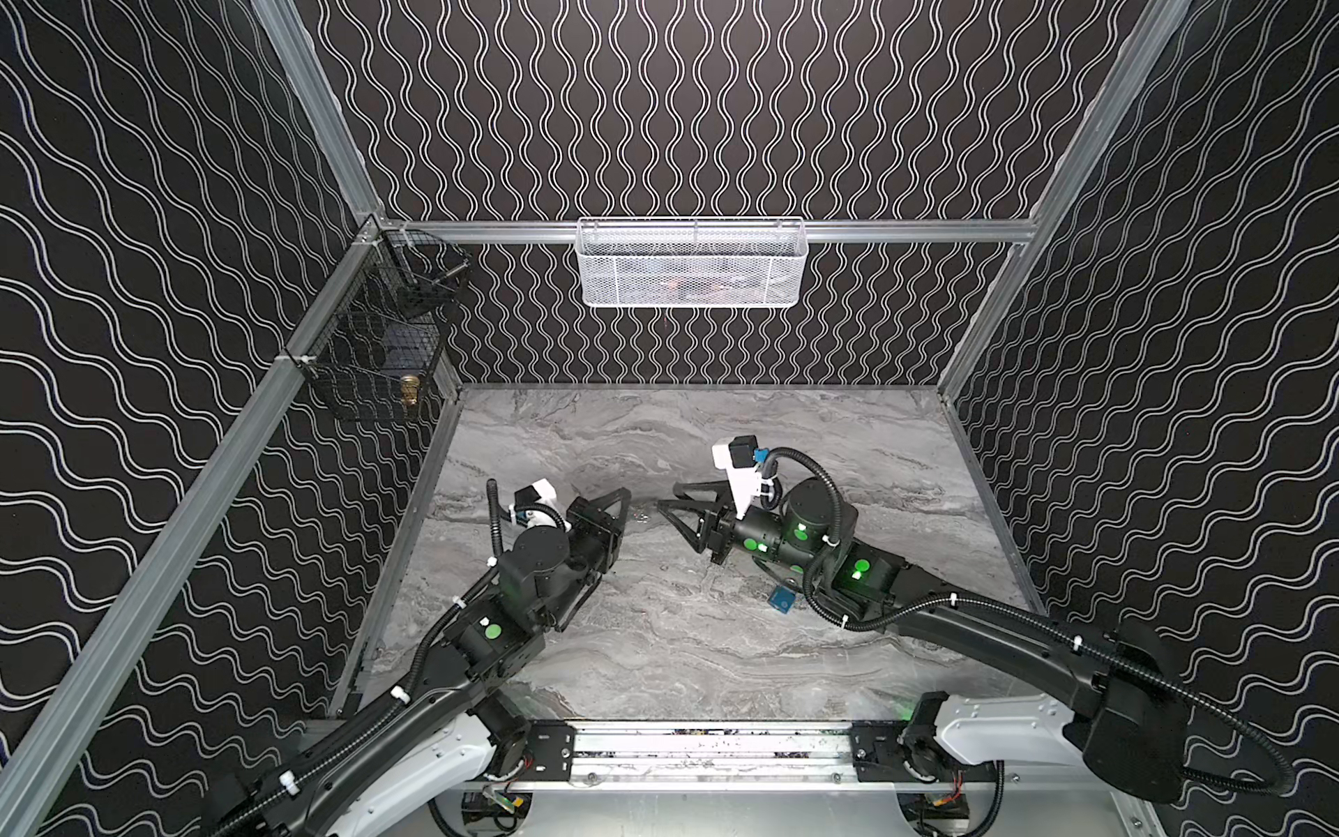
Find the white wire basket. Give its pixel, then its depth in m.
(688, 263), 0.615 m
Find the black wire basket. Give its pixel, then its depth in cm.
(374, 353), 94.3 cm
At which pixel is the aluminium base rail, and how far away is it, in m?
(564, 755), 0.754 m
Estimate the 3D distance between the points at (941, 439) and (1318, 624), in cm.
64.6
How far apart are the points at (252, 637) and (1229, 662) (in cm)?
120.0
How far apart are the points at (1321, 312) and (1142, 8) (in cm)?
50.5
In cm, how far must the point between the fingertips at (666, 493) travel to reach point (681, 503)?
4.6
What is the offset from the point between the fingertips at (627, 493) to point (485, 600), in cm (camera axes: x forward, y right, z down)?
-15.0, -14.3, 10.2
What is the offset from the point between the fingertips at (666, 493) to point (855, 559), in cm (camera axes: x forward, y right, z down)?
-8.8, 21.1, 6.5
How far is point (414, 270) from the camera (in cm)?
100.8
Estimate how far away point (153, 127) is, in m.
0.536
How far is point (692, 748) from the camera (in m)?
0.769
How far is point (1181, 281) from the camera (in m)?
0.676
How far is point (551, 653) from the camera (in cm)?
86.6
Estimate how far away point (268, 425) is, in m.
0.658
